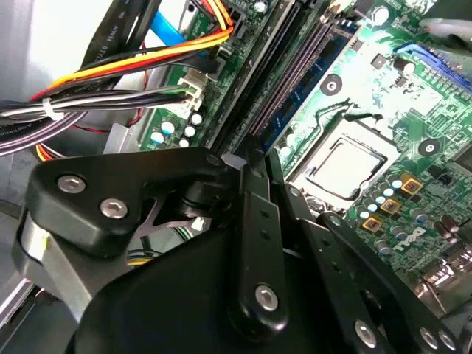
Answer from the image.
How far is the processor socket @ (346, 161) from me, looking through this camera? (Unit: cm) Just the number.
18
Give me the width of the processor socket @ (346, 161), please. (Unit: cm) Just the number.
5
